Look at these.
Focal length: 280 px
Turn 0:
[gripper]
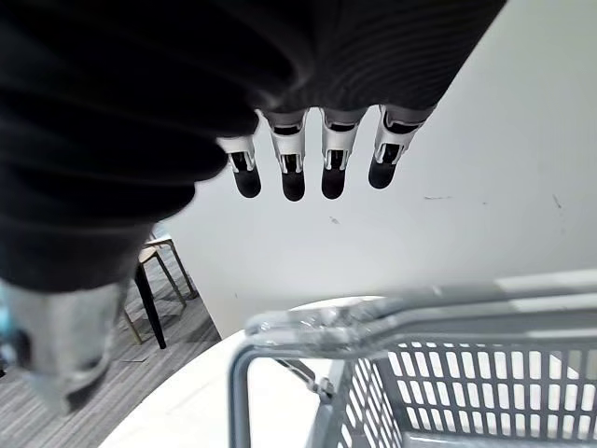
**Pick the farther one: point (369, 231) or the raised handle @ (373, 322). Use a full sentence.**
In this photo, of point (369, 231) and the raised handle @ (373, 322), the more distant one is point (369, 231).

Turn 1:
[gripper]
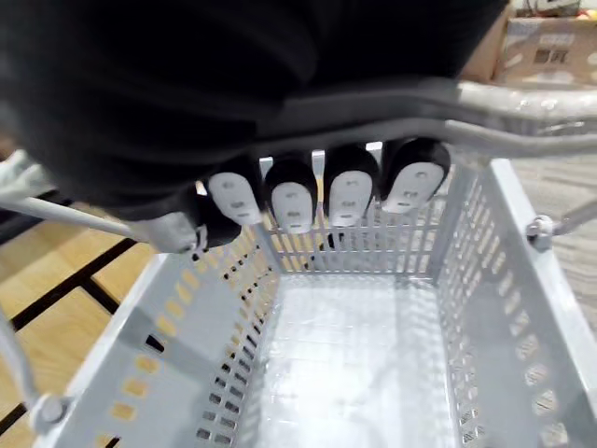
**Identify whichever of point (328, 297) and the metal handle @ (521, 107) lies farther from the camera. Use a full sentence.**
Comparing point (328, 297) with the metal handle @ (521, 107), the object at greater depth is point (328, 297).

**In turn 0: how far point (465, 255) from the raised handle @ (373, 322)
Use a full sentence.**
The vector from point (465, 255) to the raised handle @ (373, 322) has a length of 16.4 inches.

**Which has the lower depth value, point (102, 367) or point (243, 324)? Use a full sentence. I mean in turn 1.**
Weighing point (102, 367) against point (243, 324) for camera distance, the nearer is point (102, 367).

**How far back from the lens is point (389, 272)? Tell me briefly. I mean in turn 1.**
Point (389, 272) appears at a camera distance of 14.5 inches.

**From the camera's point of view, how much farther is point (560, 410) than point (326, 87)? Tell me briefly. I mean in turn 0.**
Depth-wise, point (560, 410) exceeds point (326, 87) by 7.7 inches.

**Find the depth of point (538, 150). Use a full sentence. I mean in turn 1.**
The estimated depth of point (538, 150) from the camera is 2.6 inches.

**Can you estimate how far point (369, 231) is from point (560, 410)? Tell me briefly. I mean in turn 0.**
The estimated distance from point (369, 231) to point (560, 410) is 12.7 inches.

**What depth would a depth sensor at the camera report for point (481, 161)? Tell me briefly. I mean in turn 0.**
Point (481, 161) has a depth from the camera of 15.9 inches.

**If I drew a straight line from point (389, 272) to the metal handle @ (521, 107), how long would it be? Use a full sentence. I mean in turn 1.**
The straight-line distance between point (389, 272) and the metal handle @ (521, 107) is 12.9 inches.

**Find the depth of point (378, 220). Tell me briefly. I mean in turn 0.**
From the lens, point (378, 220) is about 19.4 inches away.

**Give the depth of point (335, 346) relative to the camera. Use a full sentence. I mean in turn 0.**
Seen from the camera, point (335, 346) lies at a depth of 5.2 inches.

